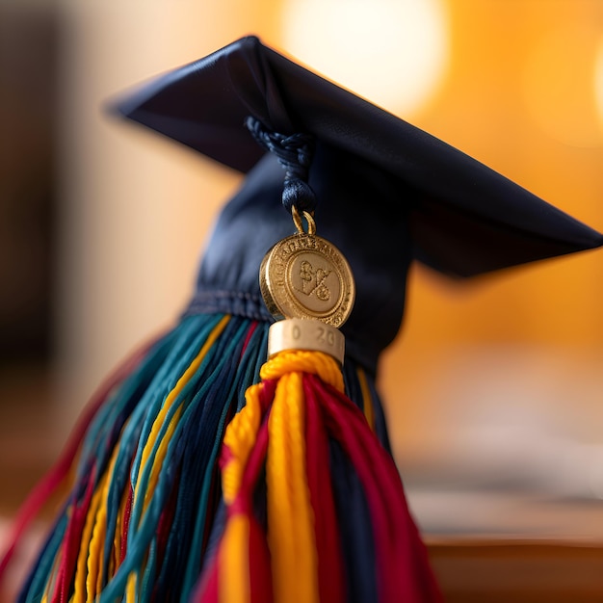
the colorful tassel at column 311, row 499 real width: 3.5 centimetres
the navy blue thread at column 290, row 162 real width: 0.8 centimetres
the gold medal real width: 2.0 centimetres
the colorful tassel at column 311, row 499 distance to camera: 20.1 centimetres
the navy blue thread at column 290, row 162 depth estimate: 22.7 centimetres
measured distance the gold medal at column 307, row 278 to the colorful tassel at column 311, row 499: 4.9 centimetres
